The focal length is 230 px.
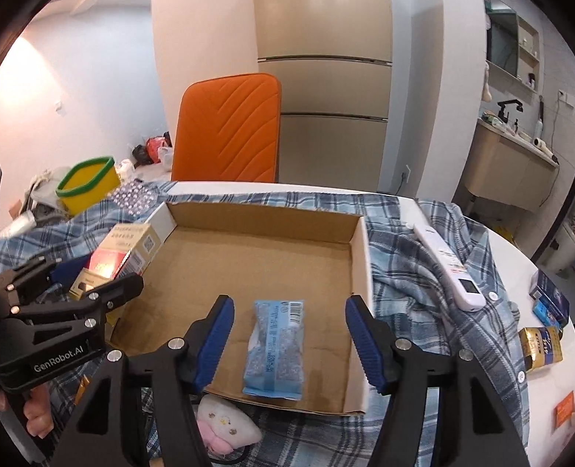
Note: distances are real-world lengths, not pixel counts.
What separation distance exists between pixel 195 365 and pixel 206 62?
161.8cm

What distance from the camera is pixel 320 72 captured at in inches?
27.29

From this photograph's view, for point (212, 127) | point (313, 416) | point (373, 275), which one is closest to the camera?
point (313, 416)

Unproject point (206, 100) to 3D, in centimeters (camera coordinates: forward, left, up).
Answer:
(48.9, 20.9, 34.8)

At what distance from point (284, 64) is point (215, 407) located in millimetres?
955

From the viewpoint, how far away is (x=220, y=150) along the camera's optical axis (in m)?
0.538

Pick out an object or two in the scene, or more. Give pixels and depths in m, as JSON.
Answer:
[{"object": "shallow cardboard tray", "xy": [358, 272], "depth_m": 0.195}, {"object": "light blue soft packet", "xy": [275, 353], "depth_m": 0.135}, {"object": "blue plaid shirt", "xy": [412, 272], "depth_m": 0.203}, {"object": "white remote", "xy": [448, 268], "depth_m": 0.180}]

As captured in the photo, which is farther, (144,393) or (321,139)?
(321,139)

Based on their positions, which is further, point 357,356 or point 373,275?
point 373,275

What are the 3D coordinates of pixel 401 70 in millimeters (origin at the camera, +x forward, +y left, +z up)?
(964, -677, 985)

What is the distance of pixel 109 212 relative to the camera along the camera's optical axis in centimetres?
28.0

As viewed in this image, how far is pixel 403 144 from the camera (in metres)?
1.219

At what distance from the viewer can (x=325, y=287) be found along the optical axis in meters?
0.208

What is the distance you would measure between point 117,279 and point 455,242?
0.353 m

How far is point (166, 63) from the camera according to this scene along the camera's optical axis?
3.536 ft

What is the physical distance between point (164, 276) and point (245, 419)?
0.571 ft

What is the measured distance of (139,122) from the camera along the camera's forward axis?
7.466ft

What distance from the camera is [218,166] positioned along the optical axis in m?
0.565
